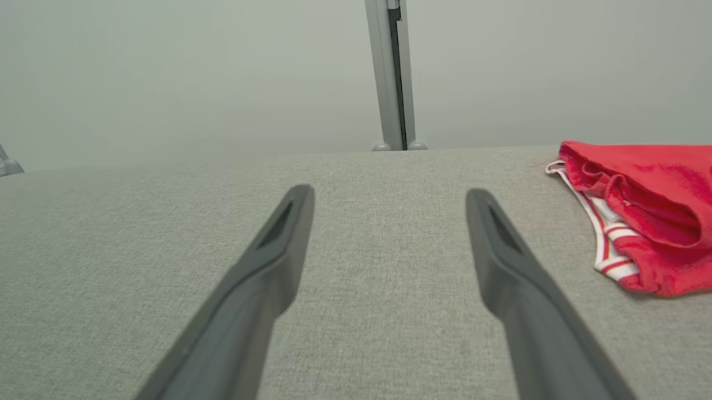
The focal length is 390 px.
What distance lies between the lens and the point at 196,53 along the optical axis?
0.739 meters

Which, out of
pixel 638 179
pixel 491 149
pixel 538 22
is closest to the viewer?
pixel 638 179

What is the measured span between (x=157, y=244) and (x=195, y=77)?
529mm

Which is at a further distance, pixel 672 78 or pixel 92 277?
pixel 672 78

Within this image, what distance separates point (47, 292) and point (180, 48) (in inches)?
22.27

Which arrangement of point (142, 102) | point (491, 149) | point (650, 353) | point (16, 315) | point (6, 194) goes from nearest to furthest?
point (650, 353) < point (16, 315) < point (491, 149) < point (6, 194) < point (142, 102)

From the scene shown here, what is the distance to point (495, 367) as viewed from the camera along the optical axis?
20.1 centimetres

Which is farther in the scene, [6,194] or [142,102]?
[142,102]

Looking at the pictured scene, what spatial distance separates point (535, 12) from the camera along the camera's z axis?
0.566 metres

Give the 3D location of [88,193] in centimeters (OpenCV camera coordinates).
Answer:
(-31.2, -0.8, 47.4)

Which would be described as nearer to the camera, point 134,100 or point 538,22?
point 538,22

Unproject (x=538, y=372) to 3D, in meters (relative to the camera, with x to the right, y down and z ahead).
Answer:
(0.031, 0.029, 0.064)

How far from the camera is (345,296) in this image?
0.258 metres

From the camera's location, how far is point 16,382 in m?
0.248

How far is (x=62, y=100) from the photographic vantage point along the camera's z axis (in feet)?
2.879

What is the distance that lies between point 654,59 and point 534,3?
217 mm

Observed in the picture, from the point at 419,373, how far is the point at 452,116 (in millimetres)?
567

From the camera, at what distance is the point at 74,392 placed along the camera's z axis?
236 mm

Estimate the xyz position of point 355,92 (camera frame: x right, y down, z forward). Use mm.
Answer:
(-2, -199, 709)

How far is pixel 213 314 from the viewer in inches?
2.86

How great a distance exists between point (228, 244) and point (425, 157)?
8.79 inches

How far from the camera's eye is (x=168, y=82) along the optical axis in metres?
0.789

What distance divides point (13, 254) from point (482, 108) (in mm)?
653
